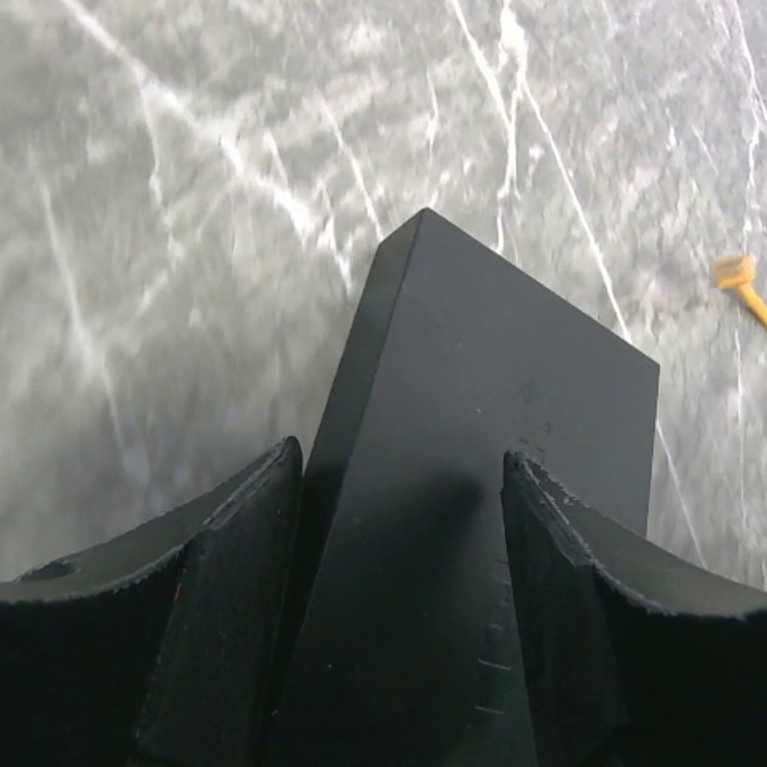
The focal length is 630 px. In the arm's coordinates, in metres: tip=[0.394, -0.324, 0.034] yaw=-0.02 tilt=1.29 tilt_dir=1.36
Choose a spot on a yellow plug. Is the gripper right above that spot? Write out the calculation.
Yellow plug: pixel (732, 272)
Spot straight below the gripper: (401, 461)
Gap right in the picture ≈ 0.192 m
Gap up in the picture ≈ 0.123 m
Picture right, in the arm's axes = (cos(yaw), sin(yaw)) = (cos(-0.02), sin(-0.02)) = (1.000, -0.020)
Picture up, in the arm's axes = (-sin(yaw), cos(yaw)) = (0.020, 1.000)
Move = gap right × picture right + gap up × picture up = 0.192 × (1.000, -0.020) + 0.123 × (0.020, 1.000) = (0.194, 0.119) m
New position = tip + move = (0.394, -0.324) + (0.194, 0.119) = (0.588, -0.205) m
Distance to move = √(0.194² + 0.119²) = 0.228 m
Lined up (within 0.02 m)? 0.228 ≥ 0.02, so no
